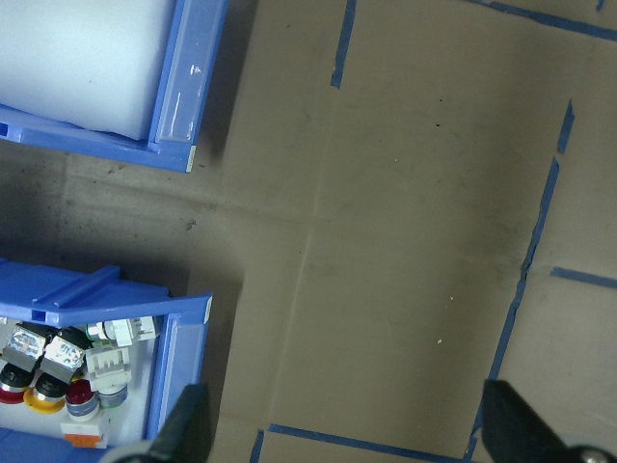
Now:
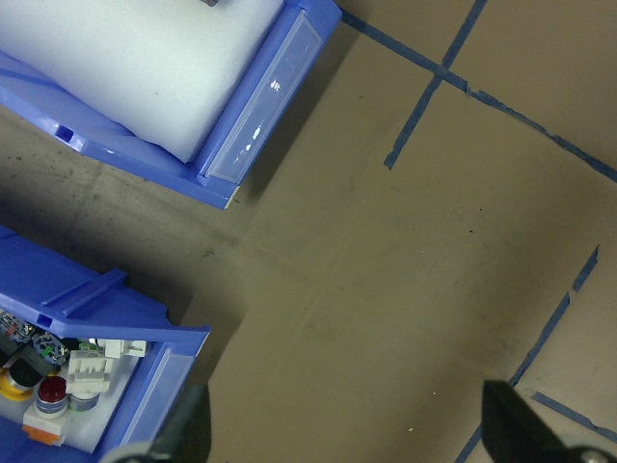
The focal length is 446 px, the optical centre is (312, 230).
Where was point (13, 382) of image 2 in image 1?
[42, 397]
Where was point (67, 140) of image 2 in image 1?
[4, 133]
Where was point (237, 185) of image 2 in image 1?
[192, 145]
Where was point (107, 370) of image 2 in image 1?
[125, 361]
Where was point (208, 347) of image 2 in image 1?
[218, 315]
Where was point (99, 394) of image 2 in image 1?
[126, 387]
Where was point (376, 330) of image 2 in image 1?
[375, 252]
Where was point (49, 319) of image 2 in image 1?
[43, 313]
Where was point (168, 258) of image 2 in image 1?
[154, 242]
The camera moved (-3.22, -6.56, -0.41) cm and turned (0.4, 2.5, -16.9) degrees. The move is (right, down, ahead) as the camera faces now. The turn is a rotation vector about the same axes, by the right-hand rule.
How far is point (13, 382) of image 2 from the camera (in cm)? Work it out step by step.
Same point in image 1: (42, 397)
Lens distortion: small
Corrected for the turn = (42, 397) rotated by (-0.4, -2.5, 16.9) degrees = (-25, 314)
Parallax in y = 314 − 382 = -68 px
Pixels from centre = 314 − 230 = 84 px
Depth = (focal length × move down − pixels from centre × move ahead) ÷ parallax = (446 × (-6.56) − 84 × (-0.41)) ÷ (-68) = (-2925.76 − (-34.44)) ÷ (-68) = -2891.32 ÷ (-68) = 42.5 cm
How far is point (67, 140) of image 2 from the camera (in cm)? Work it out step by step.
Same point in image 1: (4, 133)
Lens distortion: small
Corrected for the turn = (4, 133) rotated by (-0.4, -2.5, 16.9) degrees = (18, 43)
Parallax in y = 43 − 140 = -97 px
Pixels from centre = 43 − 230 = -187 px
Depth = (focal length × move down − pixels from centre × move ahead) ÷ parallax = (446 × (-6.56) − (-187) × (-0.41)) ÷ (-97) = (-2925.76 − 76.67) ÷ (-97) = -3002.43 ÷ (-97) = 31.0 cm
